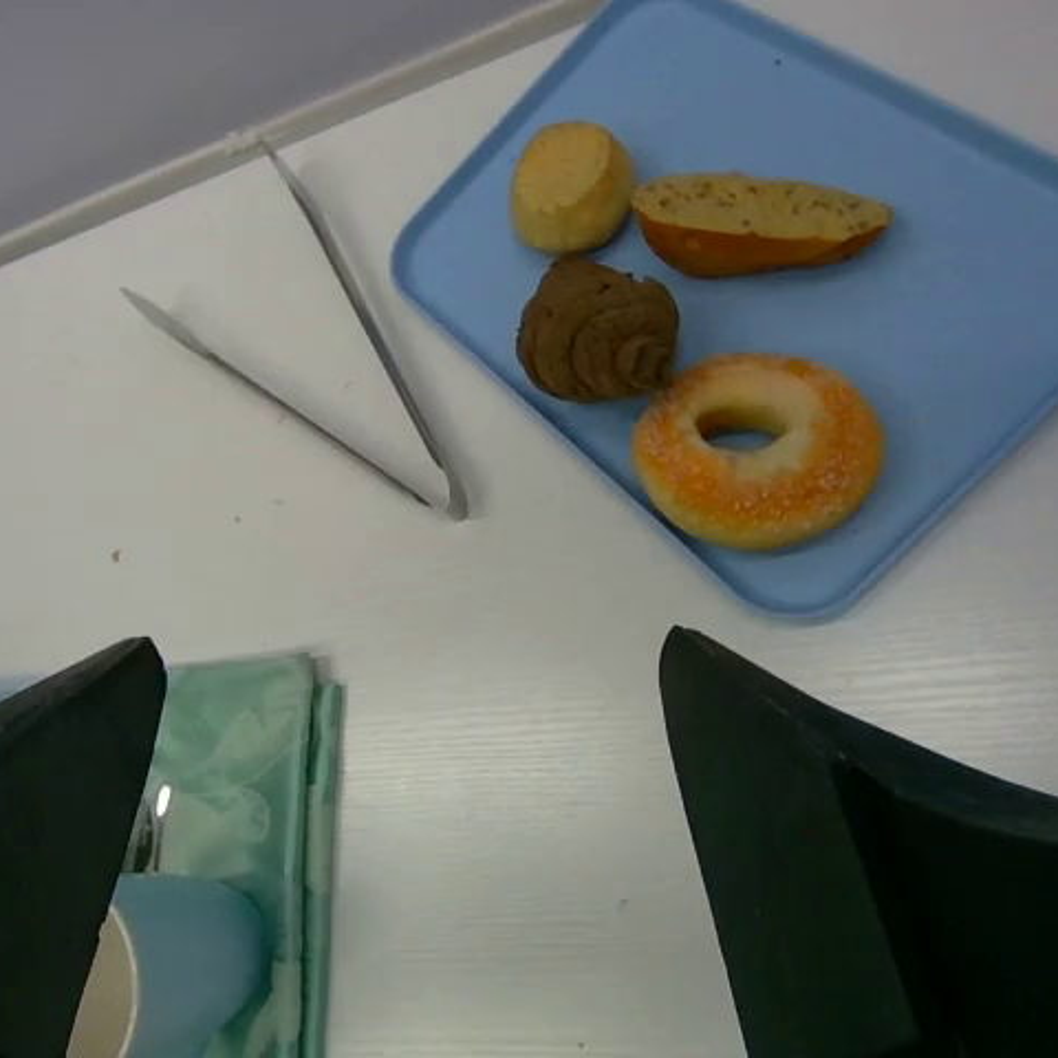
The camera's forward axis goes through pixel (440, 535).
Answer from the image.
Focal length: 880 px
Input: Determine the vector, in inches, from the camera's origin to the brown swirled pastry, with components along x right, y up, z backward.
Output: (2.5, 3.3, -14.0)
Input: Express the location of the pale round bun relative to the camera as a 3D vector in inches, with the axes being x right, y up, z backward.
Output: (2.4, 6.5, -16.1)
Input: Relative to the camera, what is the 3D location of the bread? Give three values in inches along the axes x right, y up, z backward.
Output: (5.4, 5.3, -14.6)
